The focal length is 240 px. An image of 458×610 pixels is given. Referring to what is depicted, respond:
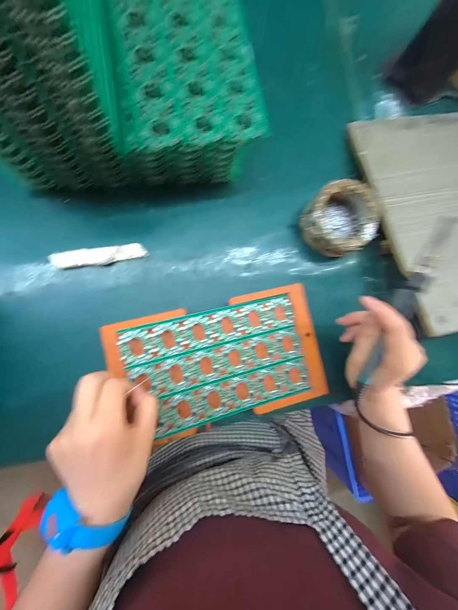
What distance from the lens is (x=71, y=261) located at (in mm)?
277

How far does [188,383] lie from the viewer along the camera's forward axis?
0.27m

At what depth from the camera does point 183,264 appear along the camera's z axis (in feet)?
0.98

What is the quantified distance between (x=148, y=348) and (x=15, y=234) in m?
0.25

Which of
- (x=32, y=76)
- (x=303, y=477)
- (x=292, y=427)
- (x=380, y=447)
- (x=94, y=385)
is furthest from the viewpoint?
(x=292, y=427)

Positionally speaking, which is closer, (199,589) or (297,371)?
(199,589)

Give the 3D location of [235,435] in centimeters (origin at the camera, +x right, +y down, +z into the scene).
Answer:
(1.0, 19.4, 36.1)

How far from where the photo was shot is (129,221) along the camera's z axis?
0.989ft

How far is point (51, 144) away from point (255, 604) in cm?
39.0

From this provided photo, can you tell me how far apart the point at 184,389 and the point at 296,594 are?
0.576 ft

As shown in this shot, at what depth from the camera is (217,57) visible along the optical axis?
23.0 cm

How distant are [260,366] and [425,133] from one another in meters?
0.40

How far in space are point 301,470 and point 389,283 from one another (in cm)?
25.3

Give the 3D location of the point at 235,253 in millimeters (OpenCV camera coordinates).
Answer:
(9, -67, 314)

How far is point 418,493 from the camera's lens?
292mm

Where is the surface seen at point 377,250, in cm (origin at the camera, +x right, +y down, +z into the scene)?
(19.3, -7.1, 31.6)

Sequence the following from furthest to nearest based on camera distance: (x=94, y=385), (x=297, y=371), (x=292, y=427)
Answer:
(x=292, y=427), (x=297, y=371), (x=94, y=385)

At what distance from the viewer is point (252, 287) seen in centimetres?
30.6

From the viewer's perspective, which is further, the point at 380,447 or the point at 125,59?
the point at 380,447

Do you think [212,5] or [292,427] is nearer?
[212,5]

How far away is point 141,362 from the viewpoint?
0.26 metres

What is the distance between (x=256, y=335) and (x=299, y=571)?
197 mm

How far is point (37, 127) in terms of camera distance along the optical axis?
0.631 feet
